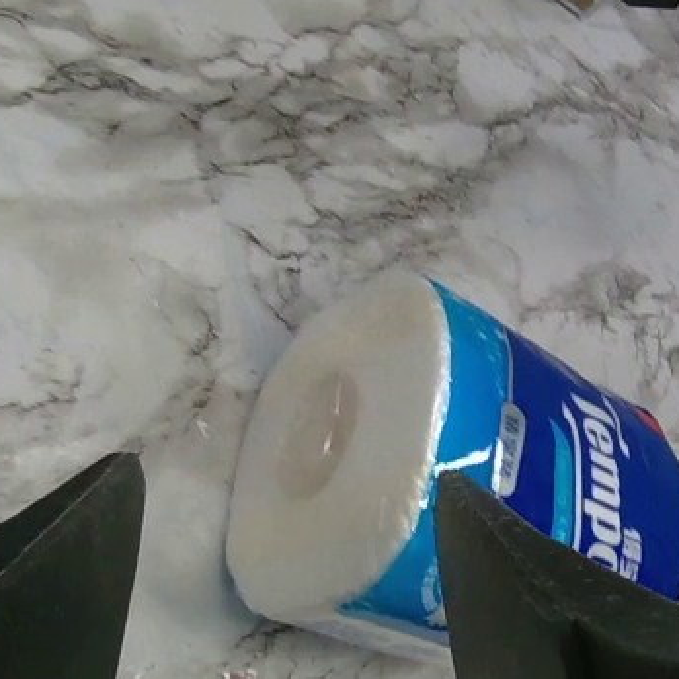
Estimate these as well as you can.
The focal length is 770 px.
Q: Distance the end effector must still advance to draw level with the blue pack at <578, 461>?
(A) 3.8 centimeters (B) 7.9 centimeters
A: A
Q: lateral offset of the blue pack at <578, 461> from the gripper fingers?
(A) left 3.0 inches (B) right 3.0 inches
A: B
